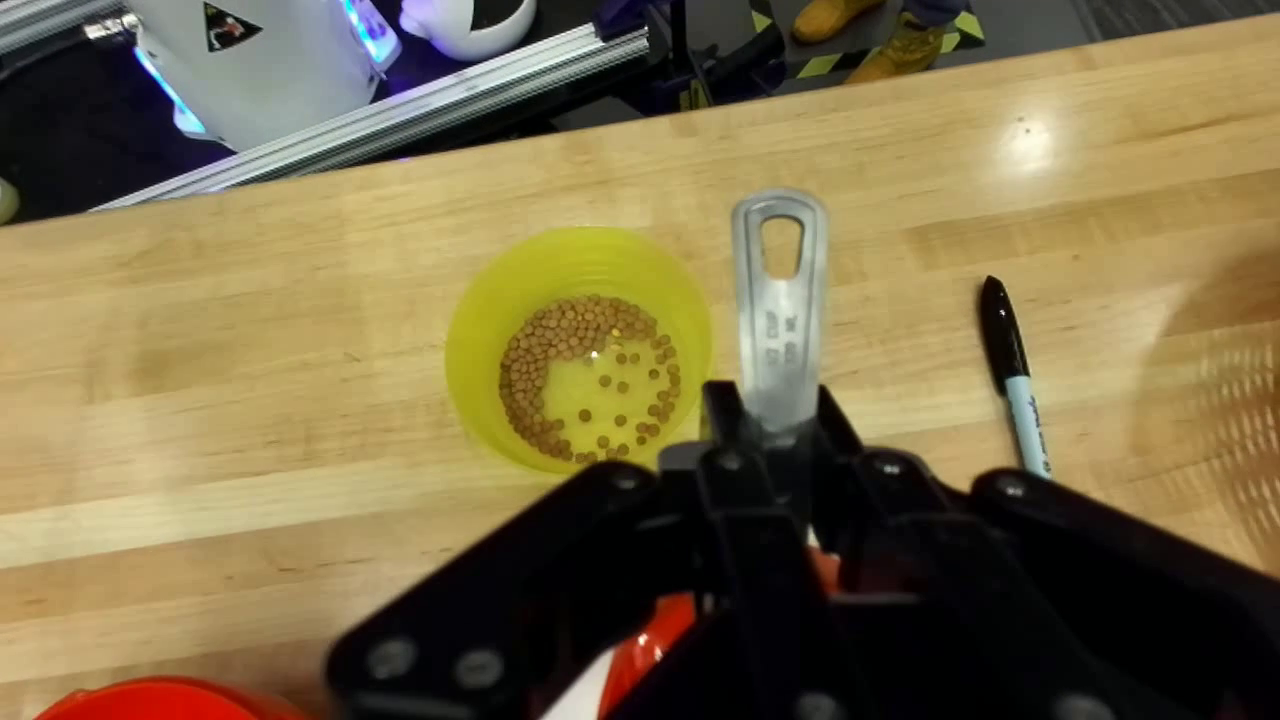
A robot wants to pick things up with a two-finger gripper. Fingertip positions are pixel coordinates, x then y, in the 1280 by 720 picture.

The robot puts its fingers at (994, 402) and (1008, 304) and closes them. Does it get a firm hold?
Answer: No

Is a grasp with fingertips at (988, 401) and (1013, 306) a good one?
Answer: No

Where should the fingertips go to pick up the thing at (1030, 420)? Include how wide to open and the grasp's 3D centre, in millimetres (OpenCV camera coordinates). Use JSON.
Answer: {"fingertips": [[965, 373], [1044, 370]], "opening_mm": 35, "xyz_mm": [167, 6, 337]}

